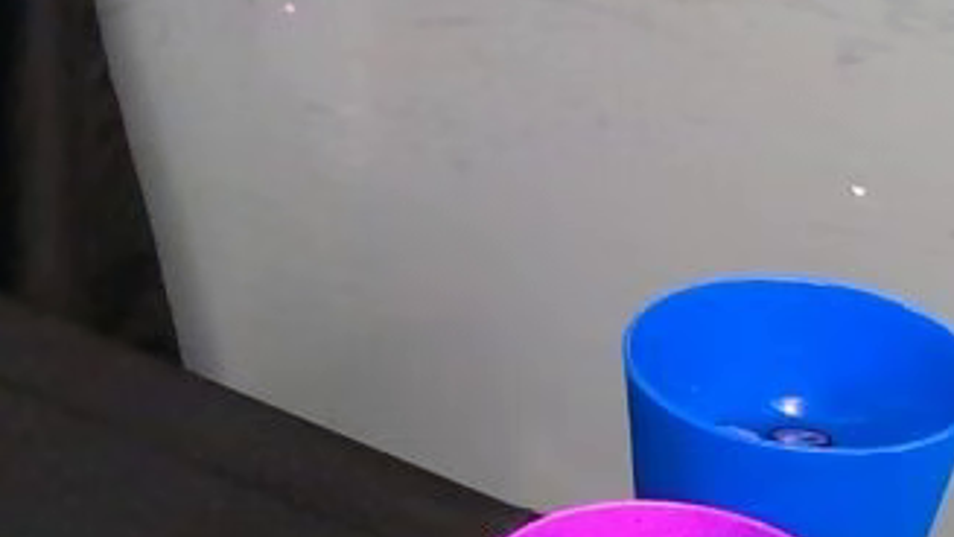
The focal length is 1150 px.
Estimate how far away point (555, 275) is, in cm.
73.8
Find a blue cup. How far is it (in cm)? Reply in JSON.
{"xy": [812, 407], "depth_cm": 23.7}
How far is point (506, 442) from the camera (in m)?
0.833
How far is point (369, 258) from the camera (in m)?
0.828
